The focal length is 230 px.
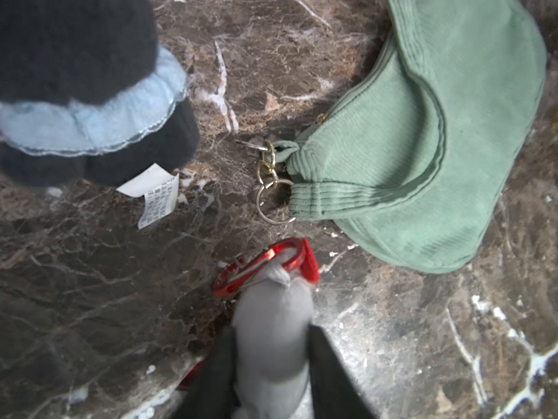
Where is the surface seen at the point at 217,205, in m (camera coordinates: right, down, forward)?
(-0.041, -0.003, 0.153)

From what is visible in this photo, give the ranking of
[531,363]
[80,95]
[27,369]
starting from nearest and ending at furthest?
[80,95], [27,369], [531,363]

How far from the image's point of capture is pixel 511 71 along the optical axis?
0.673 feet

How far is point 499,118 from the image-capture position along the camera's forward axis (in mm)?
200

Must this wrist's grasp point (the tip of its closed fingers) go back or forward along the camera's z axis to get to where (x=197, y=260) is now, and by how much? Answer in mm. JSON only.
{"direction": "forward", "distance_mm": 48}

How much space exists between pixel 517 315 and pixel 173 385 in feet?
0.893

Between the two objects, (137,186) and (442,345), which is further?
(442,345)

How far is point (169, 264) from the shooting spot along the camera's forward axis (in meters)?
0.139

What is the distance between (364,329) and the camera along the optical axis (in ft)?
0.547

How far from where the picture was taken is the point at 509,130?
20.1 centimetres

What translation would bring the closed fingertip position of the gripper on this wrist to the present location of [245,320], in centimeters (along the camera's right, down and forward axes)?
(-1.0, -1.0, -1.0)

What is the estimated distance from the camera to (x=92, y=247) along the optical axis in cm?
13.0

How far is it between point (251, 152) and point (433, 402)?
20.9cm

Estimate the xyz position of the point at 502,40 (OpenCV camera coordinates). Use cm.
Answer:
(19.2, -13.6, 20.4)

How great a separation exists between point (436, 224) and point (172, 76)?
18.6 centimetres

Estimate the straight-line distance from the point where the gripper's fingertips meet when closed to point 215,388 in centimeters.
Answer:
3.7

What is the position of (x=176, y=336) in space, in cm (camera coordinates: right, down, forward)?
(-5.9, 6.8, 13.4)

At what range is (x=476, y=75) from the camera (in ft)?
0.649

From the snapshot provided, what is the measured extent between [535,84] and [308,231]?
0.237 metres

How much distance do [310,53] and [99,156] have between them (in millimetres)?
175

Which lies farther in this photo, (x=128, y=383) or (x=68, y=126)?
(x=128, y=383)

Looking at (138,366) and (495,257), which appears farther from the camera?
(495,257)

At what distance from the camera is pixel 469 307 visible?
0.638 feet

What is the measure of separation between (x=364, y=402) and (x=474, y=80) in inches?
9.53

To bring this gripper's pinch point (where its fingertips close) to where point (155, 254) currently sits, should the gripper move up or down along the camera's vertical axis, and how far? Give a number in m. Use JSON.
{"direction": "up", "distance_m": 0.023}

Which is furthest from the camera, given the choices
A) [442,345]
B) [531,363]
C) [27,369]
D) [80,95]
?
[531,363]

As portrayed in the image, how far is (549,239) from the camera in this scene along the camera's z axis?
0.234 meters
